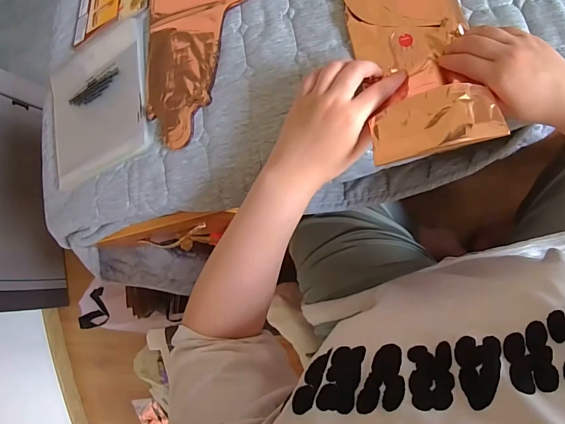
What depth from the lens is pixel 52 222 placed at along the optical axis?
586mm

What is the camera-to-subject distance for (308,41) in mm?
436

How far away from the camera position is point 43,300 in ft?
4.756

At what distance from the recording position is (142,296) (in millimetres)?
1245

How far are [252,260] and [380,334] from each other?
0.155 meters

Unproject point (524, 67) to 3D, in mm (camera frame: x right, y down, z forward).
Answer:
(211, -124, 294)

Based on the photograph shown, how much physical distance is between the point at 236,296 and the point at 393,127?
0.232m

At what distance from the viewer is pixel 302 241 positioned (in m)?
0.663

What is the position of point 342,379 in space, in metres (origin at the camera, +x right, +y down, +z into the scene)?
(0.040, 0.127, 0.285)

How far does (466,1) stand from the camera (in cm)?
36.7

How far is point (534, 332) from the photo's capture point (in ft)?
0.794

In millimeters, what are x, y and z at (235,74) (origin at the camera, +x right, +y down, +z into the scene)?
(-59, -162, 465)

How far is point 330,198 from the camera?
55.5cm

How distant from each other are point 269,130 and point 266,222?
10.8cm

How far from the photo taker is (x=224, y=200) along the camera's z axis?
0.490 metres
